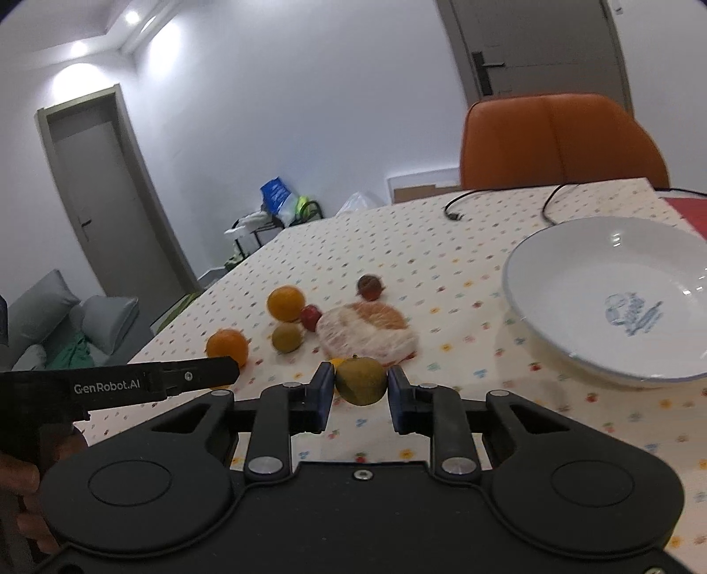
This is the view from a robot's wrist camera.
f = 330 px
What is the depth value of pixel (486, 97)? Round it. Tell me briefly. Pixel (486, 97) is at a depth of 4 ft.
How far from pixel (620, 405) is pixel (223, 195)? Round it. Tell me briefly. The estimated distance from pixel (620, 405) to pixel (223, 195) is 8 ft.
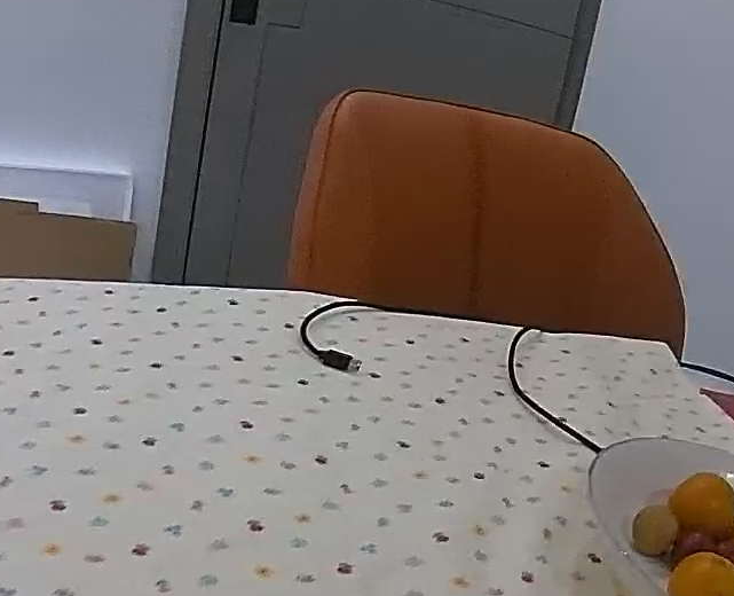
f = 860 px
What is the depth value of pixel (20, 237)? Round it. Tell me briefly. Pixel (20, 237) is at a depth of 5 ft.
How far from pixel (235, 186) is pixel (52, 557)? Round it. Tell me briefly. The estimated distance from pixel (235, 186) to pixel (52, 557) is 5 ft.
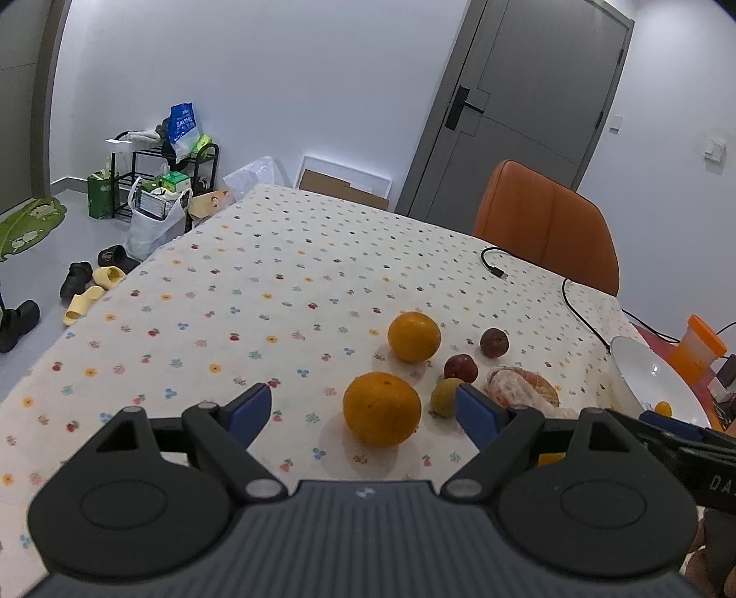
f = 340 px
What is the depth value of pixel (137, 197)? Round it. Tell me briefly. Pixel (137, 197) is at a depth of 4 ft.
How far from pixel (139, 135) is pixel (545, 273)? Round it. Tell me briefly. The estimated distance from pixel (139, 135) to pixel (545, 273) is 6 ft.
